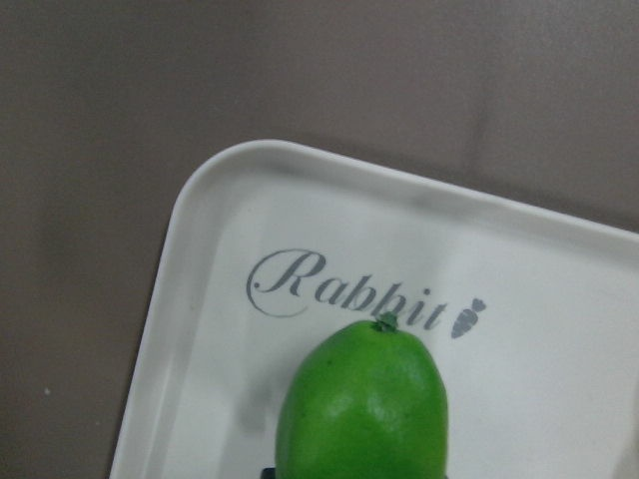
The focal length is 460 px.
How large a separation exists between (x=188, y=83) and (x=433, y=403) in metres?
0.139

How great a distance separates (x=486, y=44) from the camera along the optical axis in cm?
16.7

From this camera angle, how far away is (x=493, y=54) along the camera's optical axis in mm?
167

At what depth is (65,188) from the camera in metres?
0.174

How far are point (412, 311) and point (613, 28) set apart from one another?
0.412 feet

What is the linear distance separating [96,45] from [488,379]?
0.191 metres

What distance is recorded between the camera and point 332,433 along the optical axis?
130 mm

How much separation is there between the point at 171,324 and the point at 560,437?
0.498 ft

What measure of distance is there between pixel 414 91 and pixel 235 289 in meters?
0.099

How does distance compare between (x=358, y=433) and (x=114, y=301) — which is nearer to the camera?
(x=358, y=433)

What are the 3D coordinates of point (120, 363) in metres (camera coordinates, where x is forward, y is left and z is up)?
(0.179, 0.077, -0.047)

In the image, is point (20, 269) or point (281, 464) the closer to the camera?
point (281, 464)

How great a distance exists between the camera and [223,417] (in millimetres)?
177

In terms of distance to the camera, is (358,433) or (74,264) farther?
(74,264)

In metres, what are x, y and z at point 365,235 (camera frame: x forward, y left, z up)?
(0.171, -0.017, 0.002)

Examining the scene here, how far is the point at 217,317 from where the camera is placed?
17.5cm

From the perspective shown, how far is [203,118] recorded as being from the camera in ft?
0.562

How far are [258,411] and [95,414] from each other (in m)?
0.064

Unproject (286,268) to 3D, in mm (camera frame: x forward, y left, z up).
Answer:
(173, 12, -10)

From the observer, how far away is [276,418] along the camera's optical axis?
177 mm

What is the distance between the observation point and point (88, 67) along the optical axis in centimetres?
17.1
